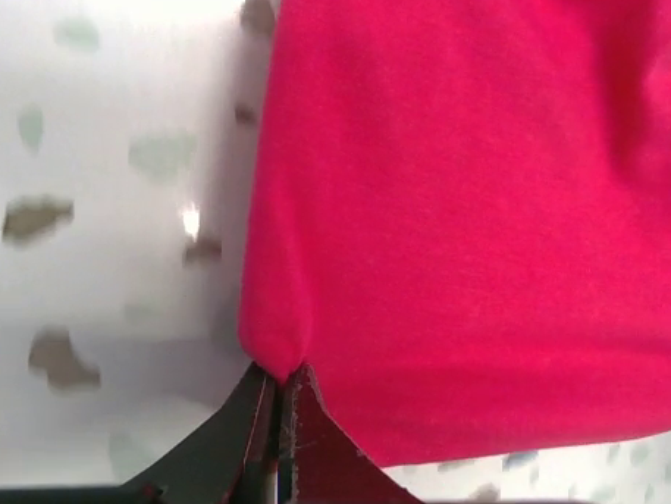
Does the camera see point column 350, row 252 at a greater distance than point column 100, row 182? yes
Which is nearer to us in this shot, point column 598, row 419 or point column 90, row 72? point column 90, row 72
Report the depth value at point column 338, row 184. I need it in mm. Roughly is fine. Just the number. 144
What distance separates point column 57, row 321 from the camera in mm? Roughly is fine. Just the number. 130
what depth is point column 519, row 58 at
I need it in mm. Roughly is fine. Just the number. 152
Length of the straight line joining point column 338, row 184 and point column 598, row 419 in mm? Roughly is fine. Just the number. 129
